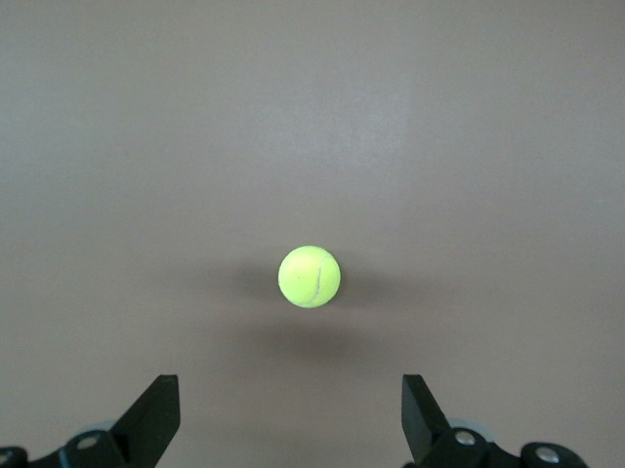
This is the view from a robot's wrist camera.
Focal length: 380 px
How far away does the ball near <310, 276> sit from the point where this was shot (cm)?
Roughly 38.2 cm.
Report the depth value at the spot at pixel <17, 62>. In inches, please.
The camera is 16.8 in from the spot at pixel <17, 62>.
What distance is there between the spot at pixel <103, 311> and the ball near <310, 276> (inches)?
I'd say 10.5 in.
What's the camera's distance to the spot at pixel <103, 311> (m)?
It's about 0.453 m away.
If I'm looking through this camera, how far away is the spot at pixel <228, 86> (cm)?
Its depth is about 42.0 cm.
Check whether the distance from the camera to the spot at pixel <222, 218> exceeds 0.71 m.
no
